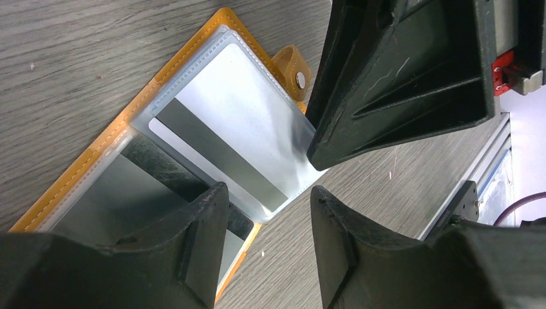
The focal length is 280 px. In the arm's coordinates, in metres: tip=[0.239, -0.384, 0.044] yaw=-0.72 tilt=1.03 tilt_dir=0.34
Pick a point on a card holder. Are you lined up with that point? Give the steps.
Card holder: pixel (103, 155)
Where the gripper would land if lowered vertically: (261, 188)
Gap right in the image ≈ -0.074 m
Gap up in the image ≈ 0.019 m
Image right, in the arm's axes = (cos(yaw), sin(yaw)) = (cos(-0.72), sin(-0.72)) = (0.752, -0.659)
Image up, in the arm's axes = (-sin(yaw), cos(yaw)) = (0.659, 0.752)
Move = gap right × image right + gap up × image up = -0.074 × (0.752, -0.659) + 0.019 × (0.659, 0.752) = (-0.043, 0.063) m
Goal = tip + move = (0.239, -0.384) + (-0.043, 0.063) = (0.196, -0.321) m
Distance to move = √((-0.043)² + 0.063²) = 0.076 m
Lined up (within 0.02 m)? 0.076 ≥ 0.02, so no
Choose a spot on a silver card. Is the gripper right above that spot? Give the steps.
Silver card: pixel (239, 129)
Where the gripper would land if lowered vertically: (261, 188)
Gap right in the image ≈ -0.018 m
Gap up in the image ≈ 0.032 m
Image right, in the arm's axes = (cos(yaw), sin(yaw)) = (cos(-0.72), sin(-0.72)) = (0.752, -0.659)
Image up, in the arm's axes = (-sin(yaw), cos(yaw)) = (0.659, 0.752)
Move = gap right × image right + gap up × image up = -0.018 × (0.752, -0.659) + 0.032 × (0.659, 0.752) = (0.008, 0.036) m
Goal = tip + move = (0.239, -0.384) + (0.008, 0.036) = (0.247, -0.348) m
Distance to move = √(0.008² + 0.036²) = 0.037 m
Lined up (within 0.02 m)? 0.037 ≥ 0.02, so no
